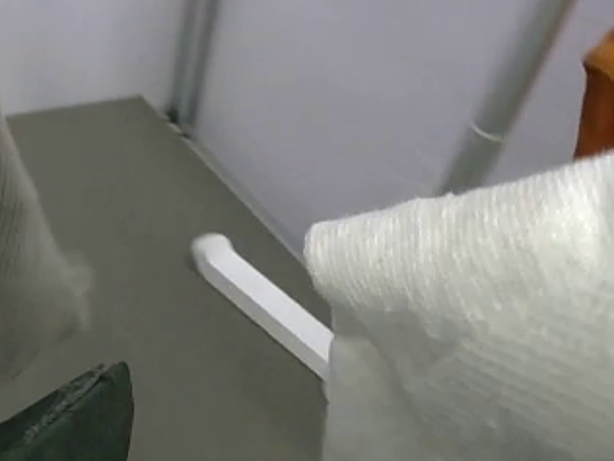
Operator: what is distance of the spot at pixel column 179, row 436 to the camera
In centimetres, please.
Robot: 52.5 cm.
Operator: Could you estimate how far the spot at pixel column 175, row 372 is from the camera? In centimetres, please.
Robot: 56.7 cm.
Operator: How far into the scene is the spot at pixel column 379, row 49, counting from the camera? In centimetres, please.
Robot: 64.5 cm.
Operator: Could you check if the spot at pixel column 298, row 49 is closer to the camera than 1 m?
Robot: Yes.
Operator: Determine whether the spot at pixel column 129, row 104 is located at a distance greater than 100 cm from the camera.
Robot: No.
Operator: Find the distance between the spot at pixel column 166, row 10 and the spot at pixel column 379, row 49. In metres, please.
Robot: 0.282 m.
